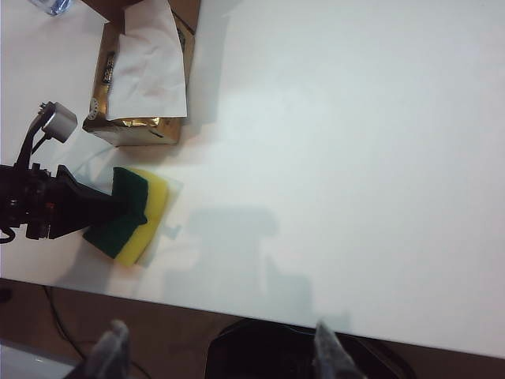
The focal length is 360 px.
1. fingertips—the sponge distance?
Around 34.5 centimeters, I'd say.
